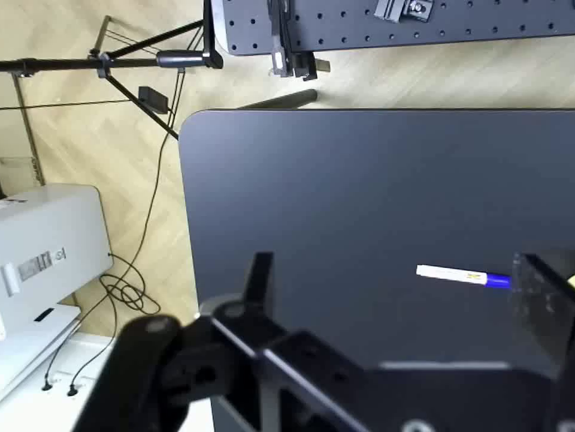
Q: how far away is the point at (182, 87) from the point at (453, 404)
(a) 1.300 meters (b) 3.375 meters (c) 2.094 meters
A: a
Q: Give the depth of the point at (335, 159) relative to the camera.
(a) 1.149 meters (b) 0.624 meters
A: b
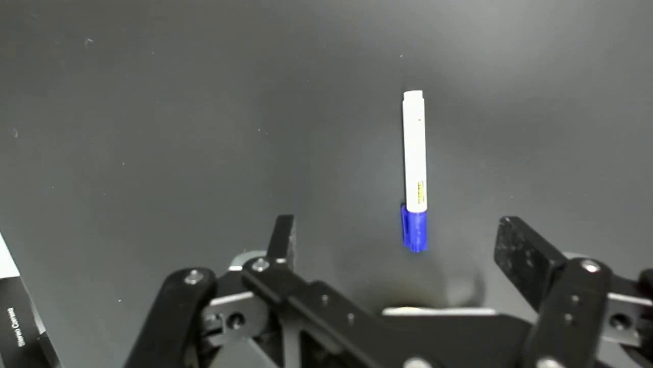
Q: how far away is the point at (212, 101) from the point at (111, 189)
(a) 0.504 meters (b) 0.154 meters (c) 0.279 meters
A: b
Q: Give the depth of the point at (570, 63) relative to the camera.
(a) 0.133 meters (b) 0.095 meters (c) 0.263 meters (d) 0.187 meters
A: c
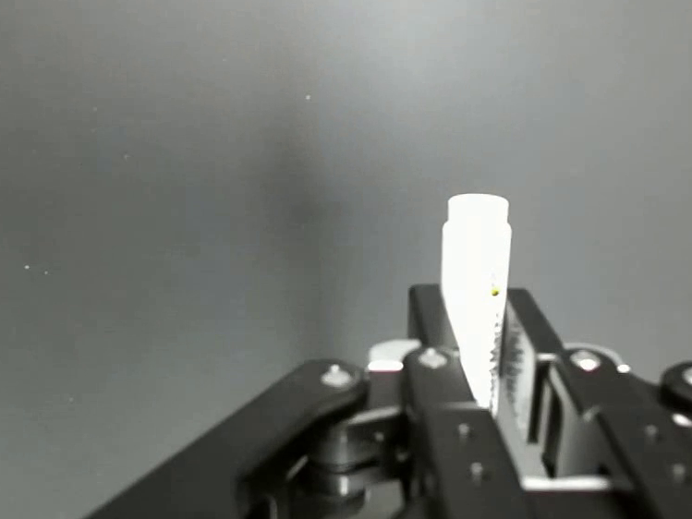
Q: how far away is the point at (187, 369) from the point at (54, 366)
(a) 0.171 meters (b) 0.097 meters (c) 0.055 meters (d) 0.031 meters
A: c
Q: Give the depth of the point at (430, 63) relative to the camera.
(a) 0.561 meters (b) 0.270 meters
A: b
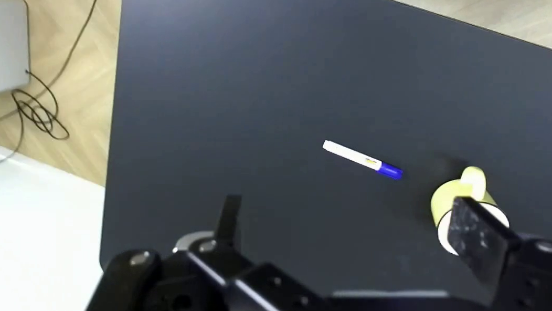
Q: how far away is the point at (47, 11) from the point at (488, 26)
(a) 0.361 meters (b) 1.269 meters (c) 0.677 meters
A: b
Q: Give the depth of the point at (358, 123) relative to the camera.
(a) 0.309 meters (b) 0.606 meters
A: b
